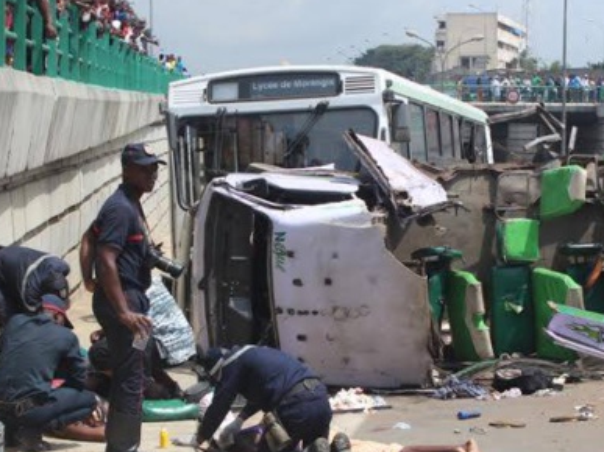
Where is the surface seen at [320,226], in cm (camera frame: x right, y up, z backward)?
(17, -1, -1120)

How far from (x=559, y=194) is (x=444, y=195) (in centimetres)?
120

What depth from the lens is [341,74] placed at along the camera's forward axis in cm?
1388

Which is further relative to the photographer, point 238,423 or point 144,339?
point 238,423

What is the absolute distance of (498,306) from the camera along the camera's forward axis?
12.4 metres

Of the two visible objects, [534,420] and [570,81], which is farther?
[570,81]

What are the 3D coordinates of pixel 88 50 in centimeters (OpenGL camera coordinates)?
(-310, 254, -1832)

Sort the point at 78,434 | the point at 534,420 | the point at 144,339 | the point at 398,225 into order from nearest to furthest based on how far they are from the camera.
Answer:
the point at 144,339, the point at 78,434, the point at 534,420, the point at 398,225

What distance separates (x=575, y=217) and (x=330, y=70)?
3.18 meters

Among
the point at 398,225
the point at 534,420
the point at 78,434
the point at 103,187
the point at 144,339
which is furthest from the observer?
the point at 103,187

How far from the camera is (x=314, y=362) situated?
11380mm

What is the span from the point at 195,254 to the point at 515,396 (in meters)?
3.29

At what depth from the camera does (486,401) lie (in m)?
11.2

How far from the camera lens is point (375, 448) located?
8.79 metres

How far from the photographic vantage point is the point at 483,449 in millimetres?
9301

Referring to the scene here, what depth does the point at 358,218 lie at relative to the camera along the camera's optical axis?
11193 millimetres

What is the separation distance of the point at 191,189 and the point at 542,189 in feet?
13.3

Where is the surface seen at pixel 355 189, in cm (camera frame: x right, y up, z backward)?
(50, 34, -1177)

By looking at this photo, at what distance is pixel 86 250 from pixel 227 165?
23.4 ft

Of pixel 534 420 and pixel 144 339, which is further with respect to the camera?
pixel 534 420

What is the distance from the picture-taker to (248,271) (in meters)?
12.0

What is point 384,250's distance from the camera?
11159 millimetres

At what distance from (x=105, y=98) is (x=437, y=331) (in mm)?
7514
